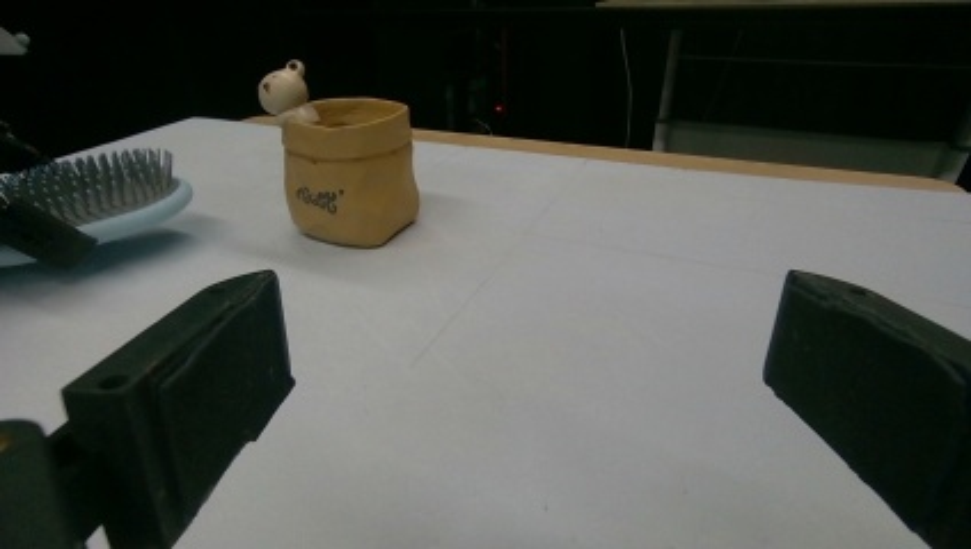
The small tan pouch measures 7.8 cm across.
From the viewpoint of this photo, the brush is 30.8 cm away.
